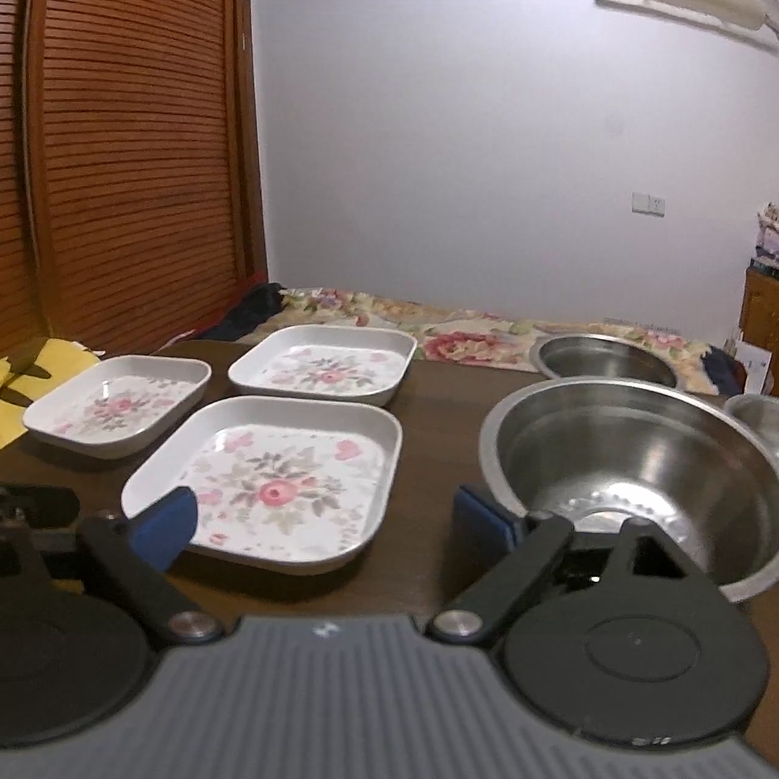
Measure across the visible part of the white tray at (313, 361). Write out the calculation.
Real size: about 14.8 cm
Edge pixels: (245, 353), (406, 370)
Size in pixels = sqrt((406 - 245)^2 + (370 - 353)^2) = 162 px
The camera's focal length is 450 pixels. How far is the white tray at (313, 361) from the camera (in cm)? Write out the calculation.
Depth = focal length * real size / size in pixels = 450 * 14.8 / 162 = 41.1 cm
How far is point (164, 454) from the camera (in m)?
0.269
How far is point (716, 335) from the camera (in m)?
1.628
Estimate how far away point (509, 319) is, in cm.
140.5
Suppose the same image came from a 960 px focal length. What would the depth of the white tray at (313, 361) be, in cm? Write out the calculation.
Depth = focal length * real size / size in pixels = 960 * 14.8 / 162 = 87.7 cm
